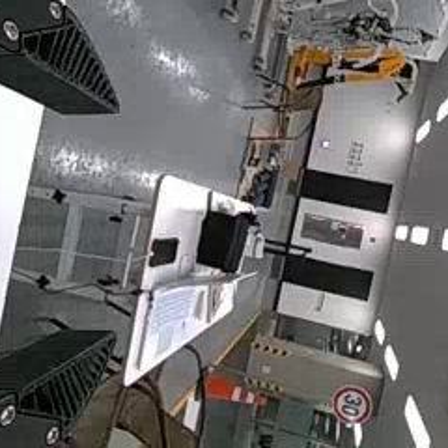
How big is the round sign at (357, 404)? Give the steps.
Real size ≈ 44.2 cm
Opposite edges: (333, 404), (372, 404)
Apparent size = 372 − 333 = 39 px
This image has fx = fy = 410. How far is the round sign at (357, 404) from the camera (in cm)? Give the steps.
Distance from the camera = focal length × real size / apparent size = 410 × 44.2 / 39 = 464.7 cm
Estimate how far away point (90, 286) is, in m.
1.21
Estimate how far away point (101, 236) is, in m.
2.10
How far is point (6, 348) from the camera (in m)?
1.61
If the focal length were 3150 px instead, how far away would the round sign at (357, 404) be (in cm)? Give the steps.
Distance from the camera = focal length × real size / apparent size = 3150 × 44.2 / 39 = 3570.0 cm
